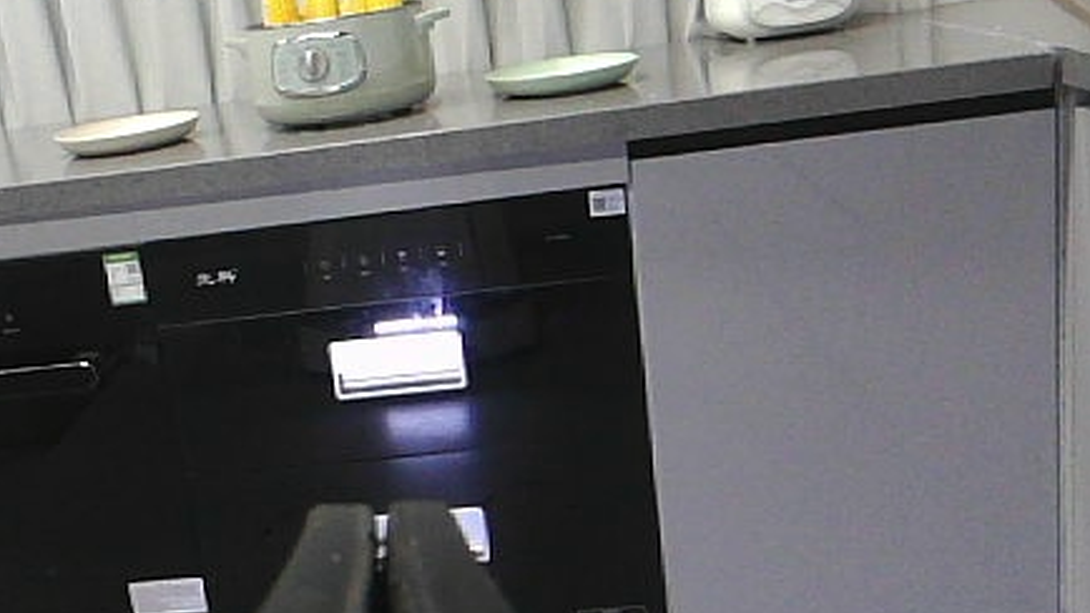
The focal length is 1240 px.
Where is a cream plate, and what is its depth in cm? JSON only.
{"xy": [126, 134], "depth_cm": 160.7}
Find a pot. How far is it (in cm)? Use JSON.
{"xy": [357, 66], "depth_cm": 153.4}
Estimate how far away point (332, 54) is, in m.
1.528
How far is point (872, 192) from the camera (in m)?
1.411
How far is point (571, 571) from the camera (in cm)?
159.3
